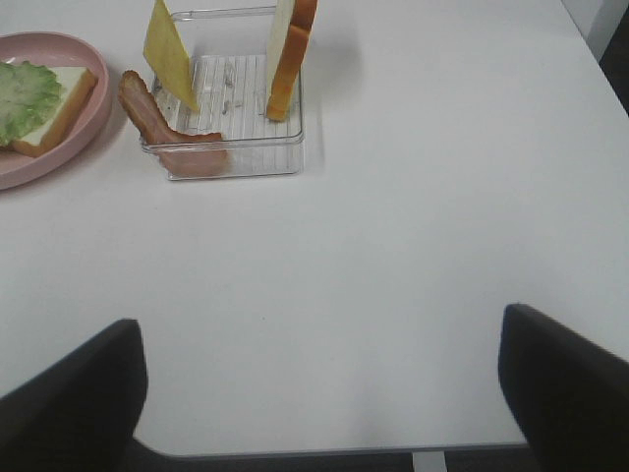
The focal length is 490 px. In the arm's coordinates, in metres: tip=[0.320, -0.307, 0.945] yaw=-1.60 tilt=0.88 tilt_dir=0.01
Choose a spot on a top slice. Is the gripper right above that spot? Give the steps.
Top slice: at (293, 19)
Where the gripper would land: (321, 438)
Offset right in the picture ~ -0.018 m
Offset up in the picture ~ 0.298 m
Picture right, in the arm's axes = (cos(yaw), sin(yaw)) = (cos(-1.60), sin(-1.60)) = (-0.029, -1.000)
Picture up, in the arm's axes = (-sin(yaw), cos(yaw)) = (1.000, -0.029)
Move = offset right * picture right + offset up * picture up = -0.018 * (-0.029, -1.000) + 0.298 * (1.000, -0.029) = (0.299, 0.009) m
Target = tip + move = (0.320, -0.307) + (0.299, 0.009) = (0.619, -0.298) m
Distance to move = sqrt(0.299**2 + 0.009**2) = 0.299 m
Lined up (within 0.02 m)? 0.299 >= 0.02, so no
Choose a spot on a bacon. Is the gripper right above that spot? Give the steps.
Bacon: at (136, 100)
Where the gripper would land: (321, 438)
Offset right in the picture ~ -0.142 m
Offset up in the picture ~ 0.239 m
Picture right, in the arm's axes = (cos(yaw), sin(yaw)) = (cos(-1.60), sin(-1.60)) = (-0.029, -1.000)
Picture up, in the arm's axes = (-sin(yaw), cos(yaw)) = (1.000, -0.029)
Move = offset right * picture right + offset up * picture up = -0.142 * (-0.029, -1.000) + 0.239 * (1.000, -0.029) = (0.243, 0.135) m
Target = tip + move = (0.320, -0.307) + (0.243, 0.135) = (0.563, -0.172) m
Distance to move = sqrt(0.243**2 + 0.135**2) = 0.278 m
Lined up (within 0.02 m)? 0.278 >= 0.02, so no
